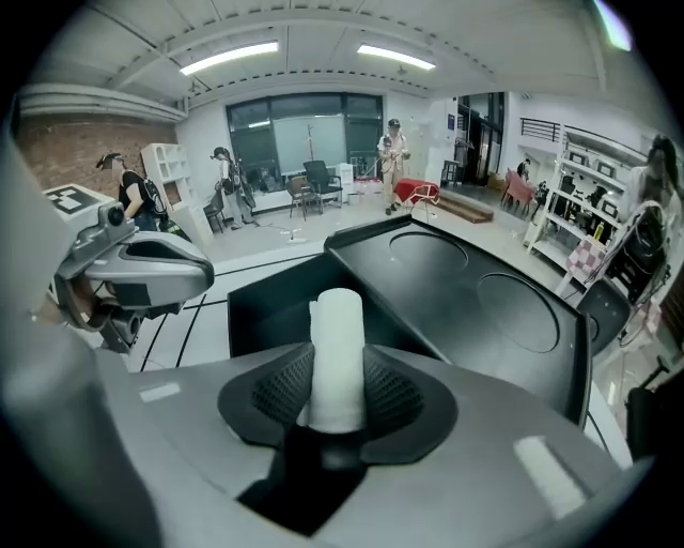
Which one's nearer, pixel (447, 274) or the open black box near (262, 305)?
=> Pixel (447, 274).
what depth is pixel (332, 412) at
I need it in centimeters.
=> 7.4 cm.
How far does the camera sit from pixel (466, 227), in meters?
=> 2.245 m.
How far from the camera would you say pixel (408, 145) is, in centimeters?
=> 295.4 cm.
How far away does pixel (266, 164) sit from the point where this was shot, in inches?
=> 123.7 in.
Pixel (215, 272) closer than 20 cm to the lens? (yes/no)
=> No.
